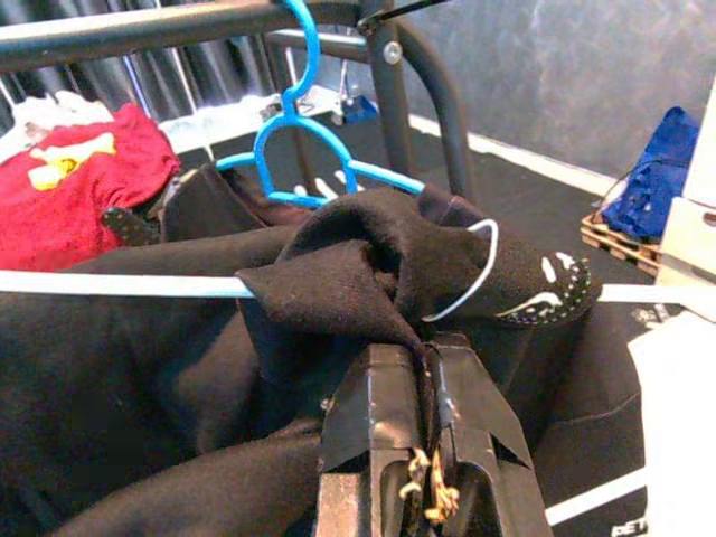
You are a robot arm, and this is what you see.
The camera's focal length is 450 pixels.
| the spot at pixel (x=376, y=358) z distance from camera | 8.3 cm. |
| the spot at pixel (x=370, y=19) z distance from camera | 26.8 cm. |
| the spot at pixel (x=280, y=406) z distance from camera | 12.4 cm. |
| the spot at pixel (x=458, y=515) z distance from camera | 6.3 cm. |
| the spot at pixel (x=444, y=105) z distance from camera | 33.5 cm. |
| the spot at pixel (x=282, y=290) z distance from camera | 9.5 cm. |
